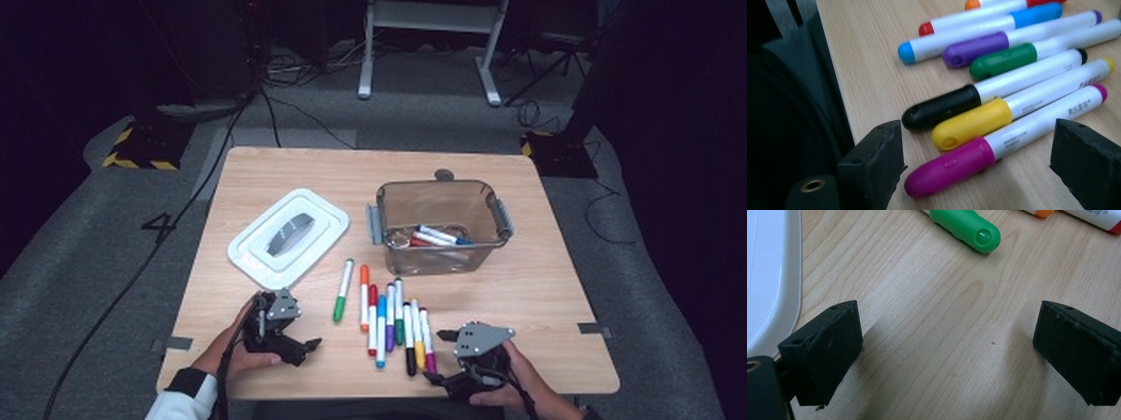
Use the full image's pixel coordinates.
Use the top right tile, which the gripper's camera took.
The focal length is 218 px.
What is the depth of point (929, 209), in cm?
11.3
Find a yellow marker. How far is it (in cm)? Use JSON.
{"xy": [1019, 103], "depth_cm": 12.9}
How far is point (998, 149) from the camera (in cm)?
11.5
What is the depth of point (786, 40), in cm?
24.8
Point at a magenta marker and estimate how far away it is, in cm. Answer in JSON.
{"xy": [1002, 142], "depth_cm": 11.6}
